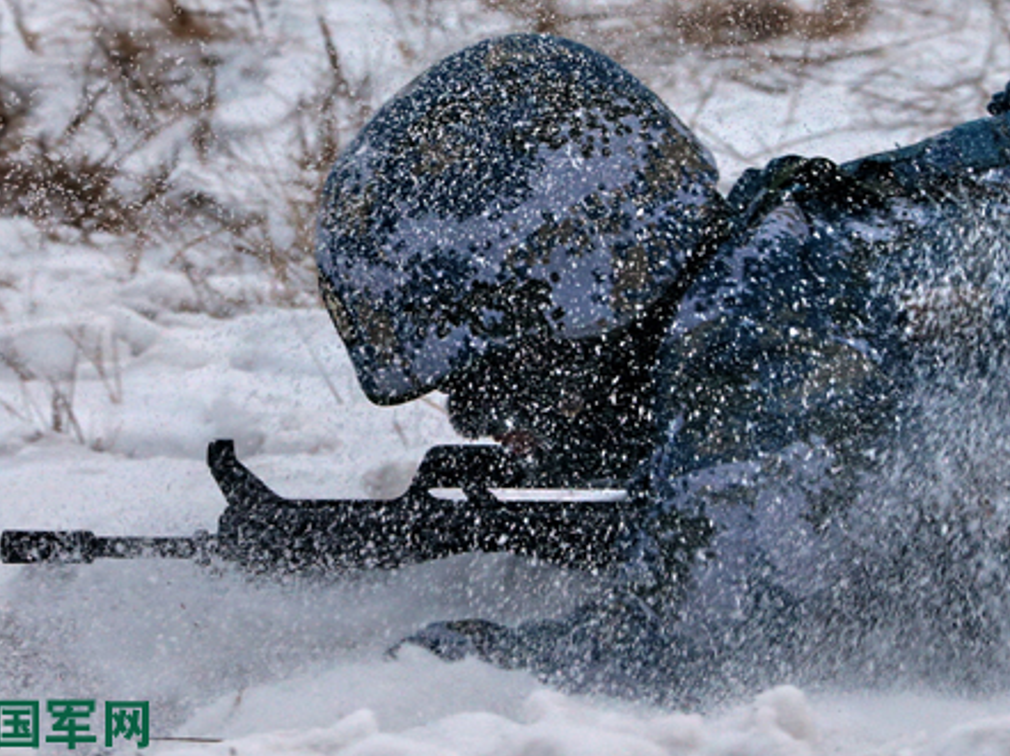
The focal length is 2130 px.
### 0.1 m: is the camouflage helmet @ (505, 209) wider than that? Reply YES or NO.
YES

